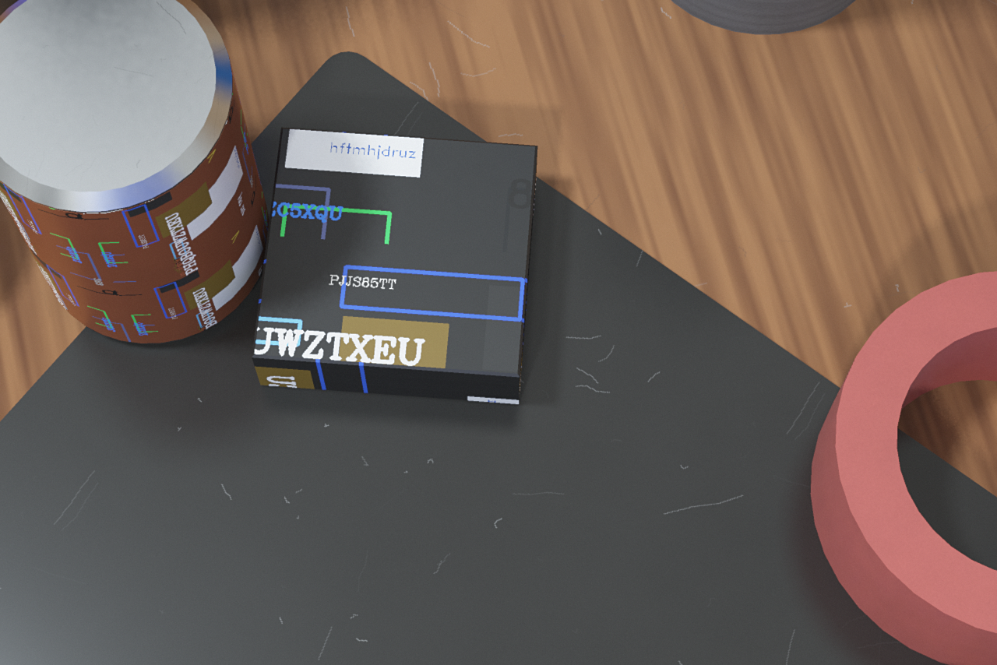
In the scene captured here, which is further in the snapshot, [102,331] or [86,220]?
[102,331]

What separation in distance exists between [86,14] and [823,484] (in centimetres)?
25.4

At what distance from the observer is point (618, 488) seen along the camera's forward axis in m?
0.62

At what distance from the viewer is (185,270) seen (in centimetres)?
59.3

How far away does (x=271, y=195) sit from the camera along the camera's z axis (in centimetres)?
66.0

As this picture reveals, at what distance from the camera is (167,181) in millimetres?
543

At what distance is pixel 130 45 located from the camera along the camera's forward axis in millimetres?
555

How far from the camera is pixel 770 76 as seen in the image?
26.64 inches

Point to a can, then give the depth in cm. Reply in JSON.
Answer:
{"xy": [130, 163], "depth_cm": 54.2}

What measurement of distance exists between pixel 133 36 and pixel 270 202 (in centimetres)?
11.3

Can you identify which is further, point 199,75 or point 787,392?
point 787,392

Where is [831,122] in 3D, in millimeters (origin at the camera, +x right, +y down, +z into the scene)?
(111, -70, 671)

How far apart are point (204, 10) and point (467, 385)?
168 millimetres

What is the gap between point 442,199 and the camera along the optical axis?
2.066 ft

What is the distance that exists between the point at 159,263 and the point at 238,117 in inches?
1.94

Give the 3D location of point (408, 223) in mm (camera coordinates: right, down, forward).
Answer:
(-28, -34, 627)

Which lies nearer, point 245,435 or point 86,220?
point 86,220

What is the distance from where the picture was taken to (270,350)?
2.007 feet
